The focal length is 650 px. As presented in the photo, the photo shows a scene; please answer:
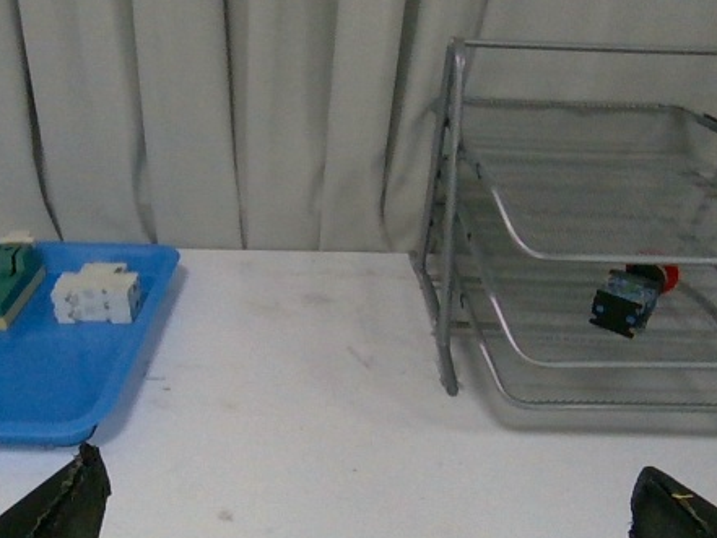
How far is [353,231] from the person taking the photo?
75.9cm

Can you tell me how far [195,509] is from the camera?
40.9 cm

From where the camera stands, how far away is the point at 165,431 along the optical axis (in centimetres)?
47.7

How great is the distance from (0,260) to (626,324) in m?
0.575

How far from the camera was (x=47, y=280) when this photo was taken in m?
0.665

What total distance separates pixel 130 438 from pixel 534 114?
0.514m

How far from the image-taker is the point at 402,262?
78.1 cm

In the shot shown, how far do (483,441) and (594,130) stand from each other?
385 mm

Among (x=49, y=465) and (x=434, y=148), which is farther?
(x=434, y=148)

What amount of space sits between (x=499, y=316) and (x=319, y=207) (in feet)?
1.038

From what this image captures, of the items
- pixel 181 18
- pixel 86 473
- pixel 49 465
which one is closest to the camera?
pixel 86 473

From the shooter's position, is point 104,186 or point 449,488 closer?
point 449,488

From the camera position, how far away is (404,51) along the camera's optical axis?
670 millimetres

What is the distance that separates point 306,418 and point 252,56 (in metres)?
0.354

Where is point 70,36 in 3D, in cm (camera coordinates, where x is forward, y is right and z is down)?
(62.5, -27.9, -22.6)

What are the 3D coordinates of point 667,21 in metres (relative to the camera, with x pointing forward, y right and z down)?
(0.673, 0.296, -0.237)

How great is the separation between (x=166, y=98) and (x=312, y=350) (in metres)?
0.296

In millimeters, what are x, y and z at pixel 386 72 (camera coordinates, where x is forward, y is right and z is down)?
(655, 26, -191)

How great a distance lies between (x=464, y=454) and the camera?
0.476 meters

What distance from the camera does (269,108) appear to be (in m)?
0.669

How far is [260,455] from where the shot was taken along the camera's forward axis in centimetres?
46.0

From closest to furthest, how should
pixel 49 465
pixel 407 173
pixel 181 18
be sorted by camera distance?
pixel 49 465 → pixel 181 18 → pixel 407 173
